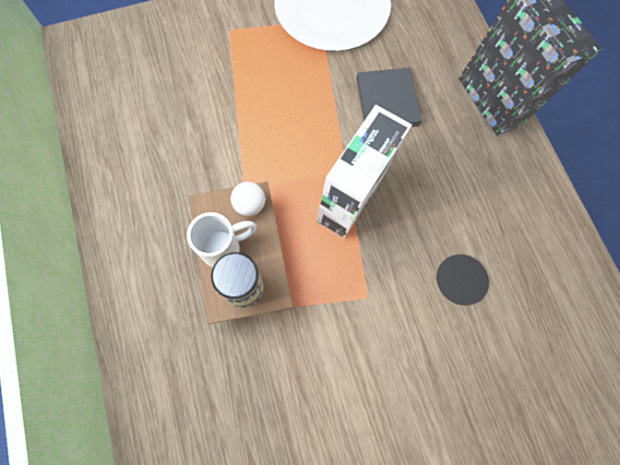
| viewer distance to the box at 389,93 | 86.7 cm |
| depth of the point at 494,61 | 79.4 cm |
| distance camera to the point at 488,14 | 210.3 cm |
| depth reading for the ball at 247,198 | 66.0 cm |
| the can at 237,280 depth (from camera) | 55.7 cm |
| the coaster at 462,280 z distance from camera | 78.6 cm |
